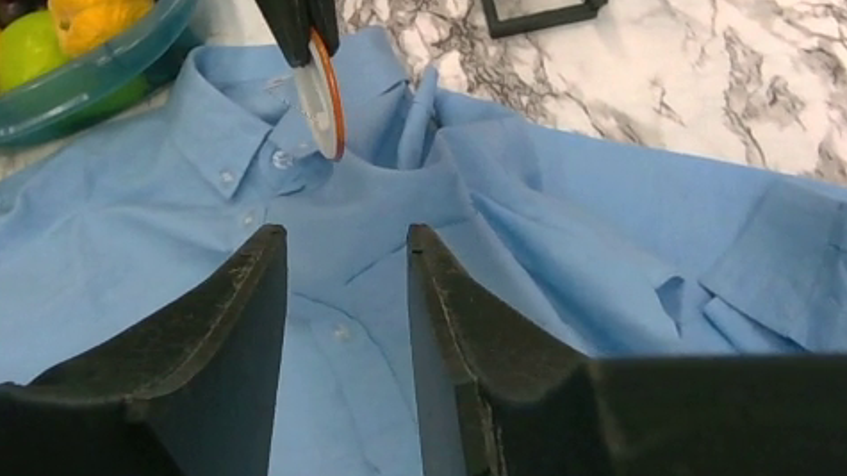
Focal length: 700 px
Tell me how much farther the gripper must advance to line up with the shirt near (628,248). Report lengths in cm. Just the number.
7.7
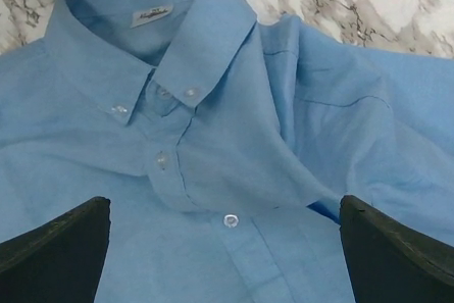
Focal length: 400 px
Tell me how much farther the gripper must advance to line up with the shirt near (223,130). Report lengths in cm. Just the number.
10.2
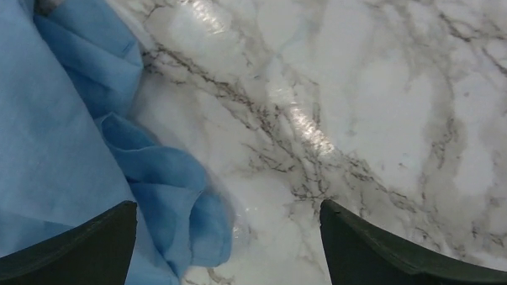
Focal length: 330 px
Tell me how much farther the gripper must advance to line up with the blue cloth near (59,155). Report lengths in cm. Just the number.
3.7
